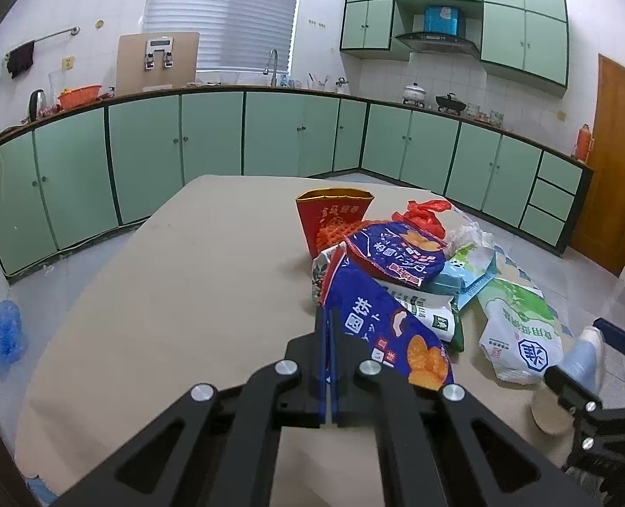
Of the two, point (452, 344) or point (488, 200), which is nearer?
point (452, 344)

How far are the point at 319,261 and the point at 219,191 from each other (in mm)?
341

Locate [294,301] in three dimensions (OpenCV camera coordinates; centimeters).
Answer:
(-1.7, 4.5, 24.8)

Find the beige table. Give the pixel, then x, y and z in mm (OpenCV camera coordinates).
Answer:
(160, 296), at (-152, 43, 234)

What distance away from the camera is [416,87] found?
208.4cm

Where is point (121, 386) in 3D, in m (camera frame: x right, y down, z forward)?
(-0.146, 0.099, 0.145)

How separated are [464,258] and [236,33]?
92.55 inches

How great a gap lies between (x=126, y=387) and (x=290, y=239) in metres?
0.257

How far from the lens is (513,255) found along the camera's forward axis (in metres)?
1.422

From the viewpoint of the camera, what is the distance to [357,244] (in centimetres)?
25.5

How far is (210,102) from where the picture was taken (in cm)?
131.8

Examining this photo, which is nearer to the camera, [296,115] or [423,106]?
[296,115]

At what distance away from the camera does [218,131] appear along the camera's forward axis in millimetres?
1455

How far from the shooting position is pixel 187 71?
1274mm

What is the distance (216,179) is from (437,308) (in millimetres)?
509

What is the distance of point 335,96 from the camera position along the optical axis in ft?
6.427

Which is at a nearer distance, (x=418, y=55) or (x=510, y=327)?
(x=510, y=327)

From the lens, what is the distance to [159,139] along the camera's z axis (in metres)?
1.217
